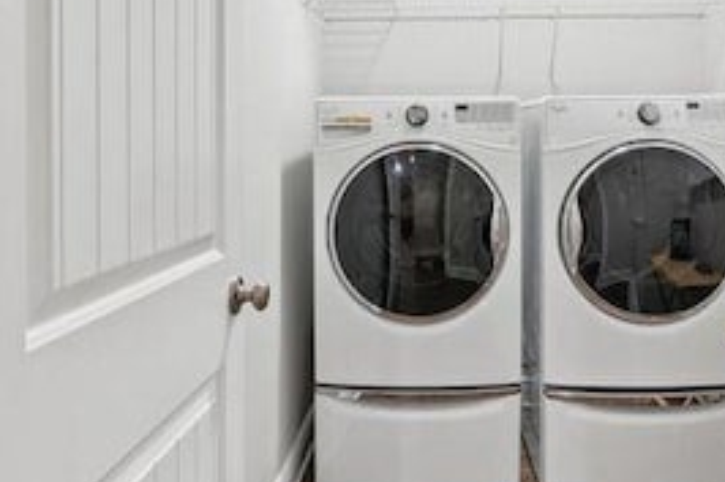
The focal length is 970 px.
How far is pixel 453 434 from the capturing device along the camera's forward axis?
304 centimetres

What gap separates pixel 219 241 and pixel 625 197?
1.84 metres

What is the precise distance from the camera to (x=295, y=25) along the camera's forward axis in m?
3.27

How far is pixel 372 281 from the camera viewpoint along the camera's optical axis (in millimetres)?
3053

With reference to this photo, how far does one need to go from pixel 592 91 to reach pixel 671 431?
152cm

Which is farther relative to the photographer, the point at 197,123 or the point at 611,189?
the point at 611,189

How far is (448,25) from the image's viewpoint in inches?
154

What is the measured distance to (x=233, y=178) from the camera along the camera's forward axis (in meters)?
1.50

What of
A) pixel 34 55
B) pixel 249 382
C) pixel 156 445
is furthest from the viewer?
pixel 249 382

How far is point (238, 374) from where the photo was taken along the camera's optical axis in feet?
5.19

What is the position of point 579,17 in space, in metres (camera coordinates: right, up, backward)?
(0.89, 0.92, -3.86)

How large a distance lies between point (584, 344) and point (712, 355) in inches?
15.2

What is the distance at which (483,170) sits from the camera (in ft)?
9.84

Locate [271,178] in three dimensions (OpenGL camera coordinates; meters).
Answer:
(-0.25, 0.18, -2.76)

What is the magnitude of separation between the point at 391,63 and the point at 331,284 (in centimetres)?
126

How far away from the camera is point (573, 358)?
3.00 m

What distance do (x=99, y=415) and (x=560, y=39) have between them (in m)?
3.23

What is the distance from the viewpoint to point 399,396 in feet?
10.1

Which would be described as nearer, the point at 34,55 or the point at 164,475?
the point at 34,55

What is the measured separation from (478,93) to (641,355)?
4.66ft

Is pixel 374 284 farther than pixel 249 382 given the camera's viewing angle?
Yes

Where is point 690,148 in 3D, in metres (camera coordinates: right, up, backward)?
(1.01, 0.29, -2.91)

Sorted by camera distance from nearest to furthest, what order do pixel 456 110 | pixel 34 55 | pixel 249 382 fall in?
pixel 34 55 → pixel 249 382 → pixel 456 110
